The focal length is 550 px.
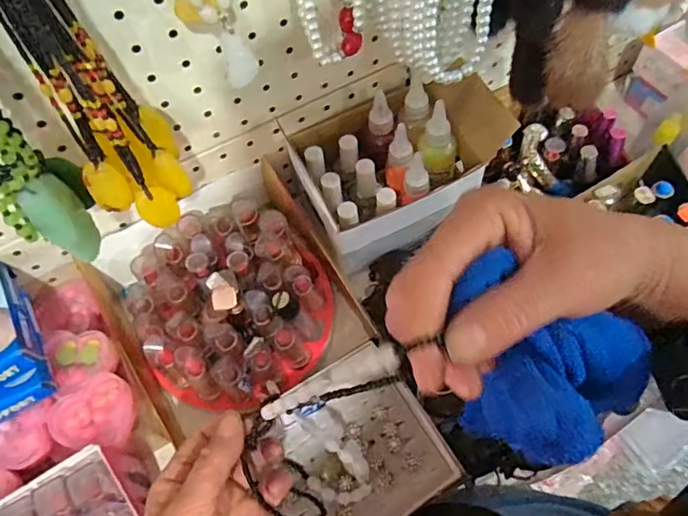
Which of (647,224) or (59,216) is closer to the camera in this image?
(647,224)

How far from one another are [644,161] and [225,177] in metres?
0.44

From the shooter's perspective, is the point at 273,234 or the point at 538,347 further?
the point at 273,234

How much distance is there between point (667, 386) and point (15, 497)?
39.6 cm

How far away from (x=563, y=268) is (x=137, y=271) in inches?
13.84

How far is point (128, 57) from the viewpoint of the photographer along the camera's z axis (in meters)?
0.35

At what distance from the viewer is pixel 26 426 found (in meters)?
0.41

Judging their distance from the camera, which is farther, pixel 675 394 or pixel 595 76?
pixel 595 76

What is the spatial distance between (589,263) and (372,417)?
26.7 centimetres

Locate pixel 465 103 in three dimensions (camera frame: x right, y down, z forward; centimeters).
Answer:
(10.7, -13.5, 47.2)

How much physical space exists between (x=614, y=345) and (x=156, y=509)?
0.26 meters

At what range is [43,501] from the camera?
0.36 metres

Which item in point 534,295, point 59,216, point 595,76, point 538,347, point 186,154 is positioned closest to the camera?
point 534,295

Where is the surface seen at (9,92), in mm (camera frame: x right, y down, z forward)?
(-197, -98, 331)

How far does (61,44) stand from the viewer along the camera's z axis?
273 mm

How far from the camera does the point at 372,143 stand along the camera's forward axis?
1.641ft

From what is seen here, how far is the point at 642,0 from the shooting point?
366 millimetres

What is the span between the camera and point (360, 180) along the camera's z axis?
1.591 feet

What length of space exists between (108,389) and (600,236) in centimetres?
36.2

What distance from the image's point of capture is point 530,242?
21.8cm

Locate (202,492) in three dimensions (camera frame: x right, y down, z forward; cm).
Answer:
(-7.8, 12.9, 30.6)

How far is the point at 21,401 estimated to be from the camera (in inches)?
15.68

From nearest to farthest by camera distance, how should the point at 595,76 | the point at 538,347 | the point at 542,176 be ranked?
1. the point at 538,347
2. the point at 595,76
3. the point at 542,176
